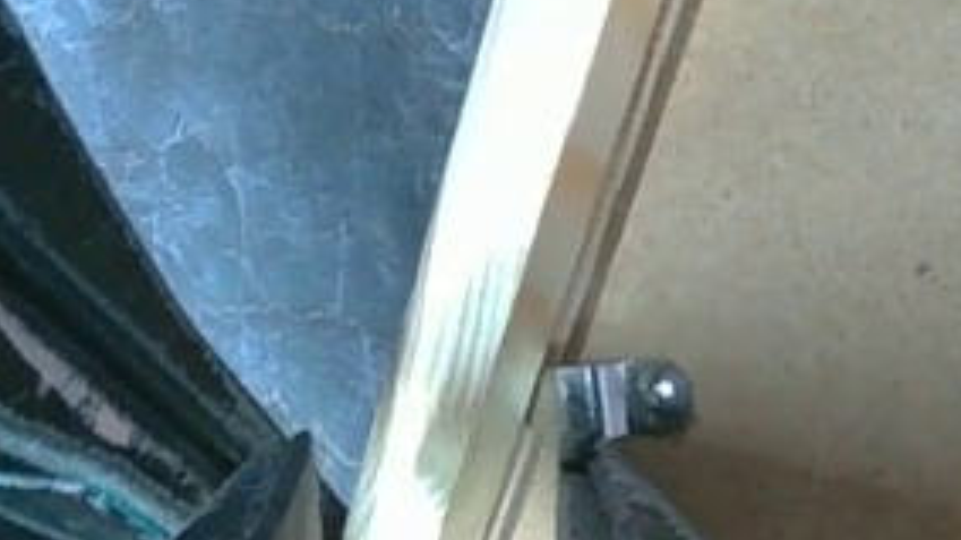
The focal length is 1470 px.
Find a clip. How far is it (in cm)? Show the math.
Position in the image: (616, 395)
Opposite edges: (565, 415), (690, 406)
Size in the image = sqrt((690 - 565)**2 + (415 - 406)**2) = 125 px
Physical size ~ 1.3 cm
Depth = focal length * physical size / size in the image = 1470 * 1.3 / 125 = 15.3 cm
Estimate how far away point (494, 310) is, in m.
0.146
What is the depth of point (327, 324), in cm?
20.3
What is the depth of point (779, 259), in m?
0.133
